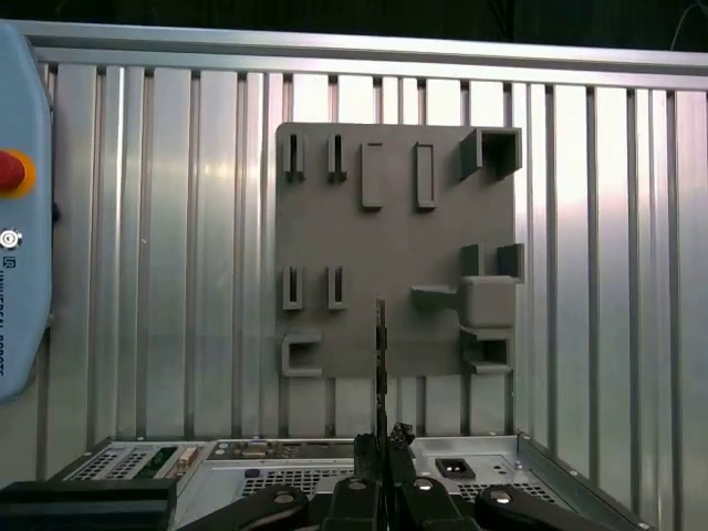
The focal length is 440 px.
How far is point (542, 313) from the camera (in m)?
0.390
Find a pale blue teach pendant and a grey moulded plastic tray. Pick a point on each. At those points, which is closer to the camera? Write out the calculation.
Pale blue teach pendant: pixel (22, 221), depth ≈ 32.8 cm
Grey moulded plastic tray: pixel (398, 237), depth ≈ 37.6 cm
Depths: 32.8 < 37.6
Closer to the camera: pale blue teach pendant
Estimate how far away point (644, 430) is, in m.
0.393
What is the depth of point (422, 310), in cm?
37.7
